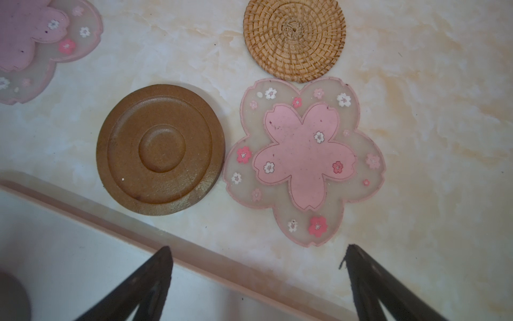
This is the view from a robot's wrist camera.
- If I put my fingers on the right side of the woven tan rattan round, from the camera's view, are they between the woven tan rattan round and the brown round disc? Answer in JSON.
- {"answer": "no"}
- If the wrist camera rolled 180 degrees about its lens axis, on which side of the woven tan rattan round would the brown round disc appear, left or right? Answer in JSON.
- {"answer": "right"}
